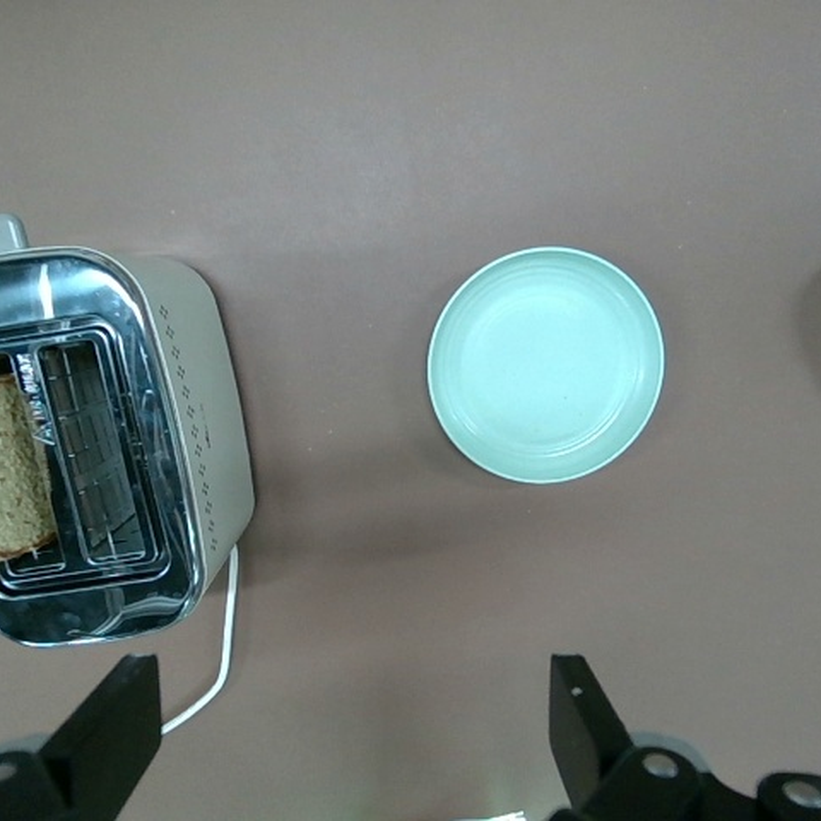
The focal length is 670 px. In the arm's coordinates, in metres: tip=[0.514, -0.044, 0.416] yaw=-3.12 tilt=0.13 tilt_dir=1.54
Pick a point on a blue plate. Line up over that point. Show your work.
Blue plate: at (548, 342)
Going straight down, the gripper lands at: (390, 385)
Offset right in the picture: about 0.137 m
Offset up in the picture: about 0.034 m
Picture right, in the arm's axes = (cos(yaw), sin(yaw)) = (cos(-3.12), sin(-3.12)) = (-1.000, -0.022)
Picture up, in the arm's axes = (-sin(yaw), cos(yaw)) = (0.022, -1.000)
Move = offset right * picture right + offset up * picture up = 0.137 * (-1.000, -0.022) + 0.034 * (0.022, -1.000) = (-0.136, -0.037) m
New position = tip + move = (0.514, -0.044) + (-0.136, -0.037) = (0.378, -0.081) m
Length of the move = sqrt((-0.136)^2 + (-0.037)^2) = 0.141 m
Lined up to begin with (within 0.02 m)? 0.141 >= 0.02, so no
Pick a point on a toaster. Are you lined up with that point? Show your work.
Toaster: at (110, 342)
Going straight down, the gripper lands at: (390, 385)
Offset right in the picture: about -0.161 m
Offset up in the picture: about 0.058 m
Picture right, in the arm's axes = (cos(yaw), sin(yaw)) = (cos(-3.12), sin(-3.12)) = (-1.000, -0.022)
Picture up, in the arm's axes = (-sin(yaw), cos(yaw)) = (0.022, -1.000)
Move = offset right * picture right + offset up * picture up = -0.161 * (-1.000, -0.022) + 0.058 * (0.022, -1.000) = (0.162, -0.054) m
New position = tip + move = (0.514, -0.044) + (0.162, -0.054) = (0.676, -0.098) m
Length of the move = sqrt(0.162^2 + (-0.054)^2) = 0.171 m
Lined up (within 0.02 m)? 0.171 >= 0.02, so no
